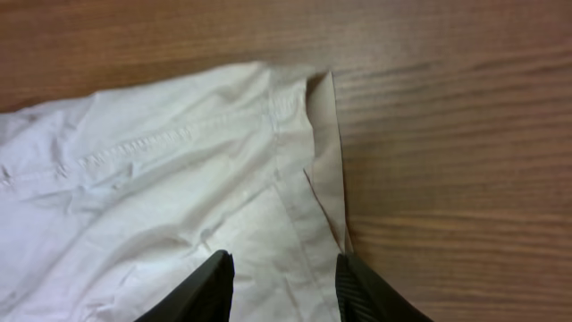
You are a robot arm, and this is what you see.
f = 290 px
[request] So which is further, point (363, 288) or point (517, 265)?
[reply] point (517, 265)
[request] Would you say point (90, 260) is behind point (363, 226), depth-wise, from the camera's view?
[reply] yep
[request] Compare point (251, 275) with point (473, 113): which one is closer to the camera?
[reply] point (473, 113)
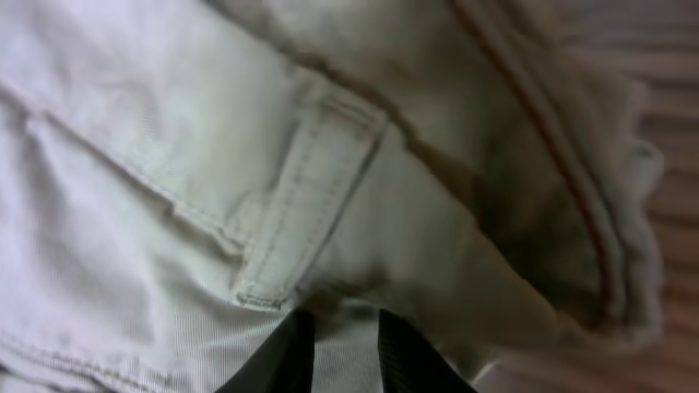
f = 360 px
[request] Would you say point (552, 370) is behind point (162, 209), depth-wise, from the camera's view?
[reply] nope
